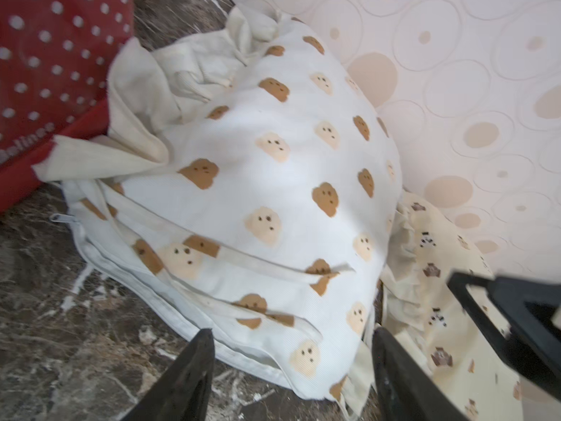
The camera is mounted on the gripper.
Q1. Please say whether the fabric at <241, 209> lies to the right of the robot's hand.
A1. no

Q2. In this picture, how far from the camera is the fabric at <241, 209>, in cm?
A2. 23.8 cm

